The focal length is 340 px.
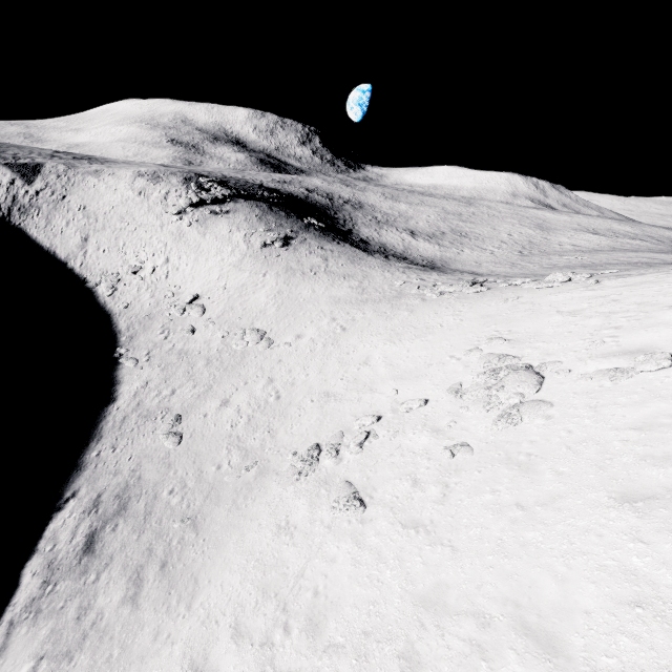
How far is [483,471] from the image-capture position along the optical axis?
33.3ft

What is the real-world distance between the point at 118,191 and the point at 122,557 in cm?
4675

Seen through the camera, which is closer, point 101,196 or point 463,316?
point 463,316

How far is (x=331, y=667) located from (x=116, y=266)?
141 feet

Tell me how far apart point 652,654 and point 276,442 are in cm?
1440

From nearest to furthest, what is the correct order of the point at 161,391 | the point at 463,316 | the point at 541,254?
the point at 463,316 < the point at 161,391 < the point at 541,254

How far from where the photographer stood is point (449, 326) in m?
21.1

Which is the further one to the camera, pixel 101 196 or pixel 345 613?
pixel 101 196

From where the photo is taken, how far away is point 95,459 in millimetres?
18859

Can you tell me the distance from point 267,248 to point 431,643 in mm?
40487

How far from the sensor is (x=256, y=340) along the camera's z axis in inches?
1124

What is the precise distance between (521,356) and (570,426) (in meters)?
5.26

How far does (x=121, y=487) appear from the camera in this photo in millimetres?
16719

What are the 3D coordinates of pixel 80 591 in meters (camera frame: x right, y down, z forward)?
(-9.05, 9.05, 11.90)

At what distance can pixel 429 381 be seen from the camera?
16.4 m

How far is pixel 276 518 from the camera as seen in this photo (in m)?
12.5

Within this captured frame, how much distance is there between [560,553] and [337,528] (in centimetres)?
634

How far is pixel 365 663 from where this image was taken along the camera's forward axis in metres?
7.09

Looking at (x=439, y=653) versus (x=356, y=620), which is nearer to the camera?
(x=439, y=653)

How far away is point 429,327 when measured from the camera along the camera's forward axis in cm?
2212

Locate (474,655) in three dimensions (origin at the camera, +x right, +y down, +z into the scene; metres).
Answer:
(2.59, 6.01, 6.31)

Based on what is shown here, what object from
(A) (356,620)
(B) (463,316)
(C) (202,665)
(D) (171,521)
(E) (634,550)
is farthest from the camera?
(B) (463,316)

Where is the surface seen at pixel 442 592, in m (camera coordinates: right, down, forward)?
(2.44, 5.87, 7.68)
